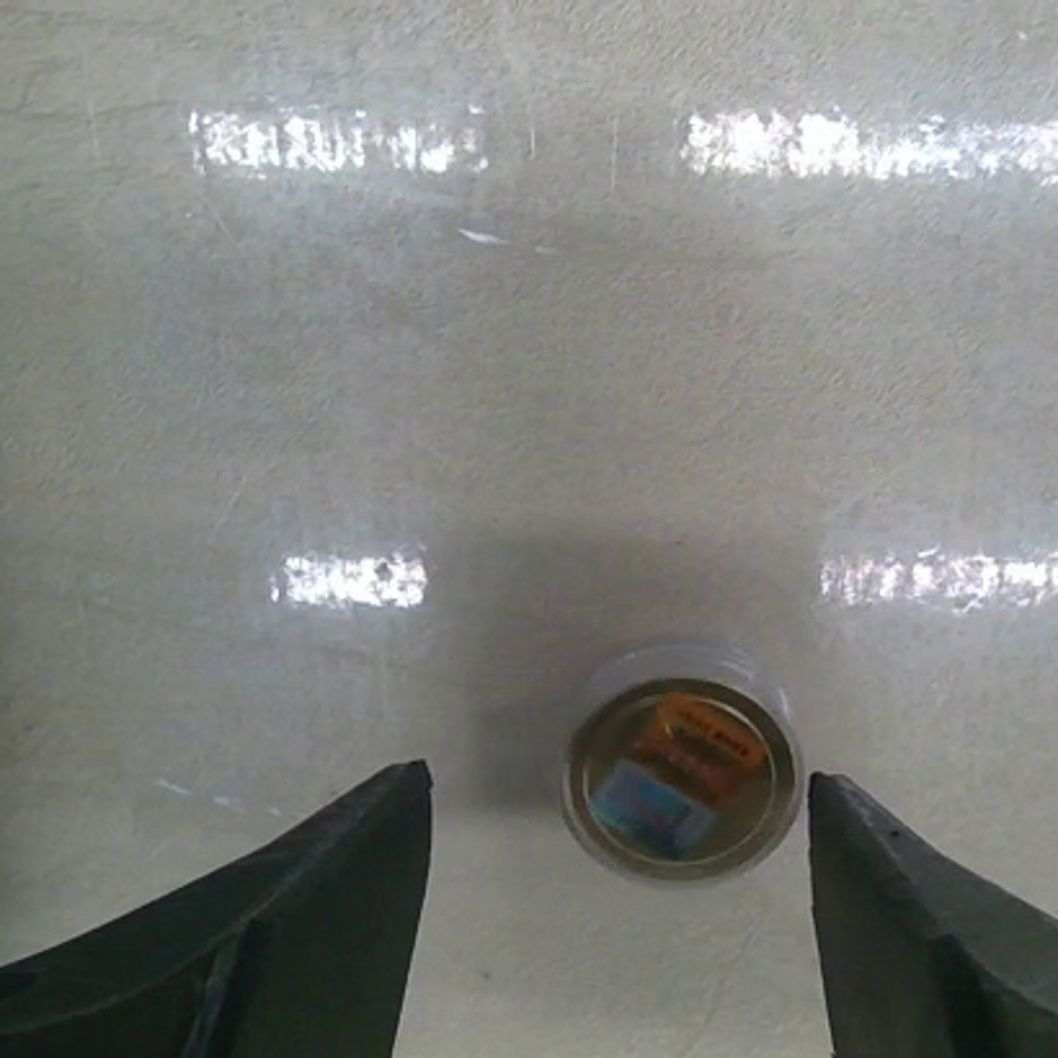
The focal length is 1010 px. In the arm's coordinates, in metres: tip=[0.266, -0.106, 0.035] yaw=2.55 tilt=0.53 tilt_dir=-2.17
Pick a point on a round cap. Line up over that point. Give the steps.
Round cap: pixel (682, 759)
Where the gripper would land: (618, 769)
Offset right in the picture: about 0.010 m
Offset up in the picture: about 0.002 m
Picture right, in the arm's axes = (cos(yaw), sin(yaw)) = (cos(2.55), sin(2.55)) = (-0.830, 0.558)
Picture up, in the arm's axes = (-sin(yaw), cos(yaw)) = (-0.558, -0.830)
Move = offset right * picture right + offset up * picture up = 0.010 * (-0.830, 0.558) + 0.002 * (-0.558, -0.830) = (-0.009, 0.004) m
Goal = tip + move = (0.266, -0.106) + (-0.009, 0.004) = (0.257, -0.102) m
Distance to move = sqrt((-0.009)^2 + 0.004^2) = 0.010 m
Already lined up (within 0.02 m)? 0.010 < 0.02, so yes
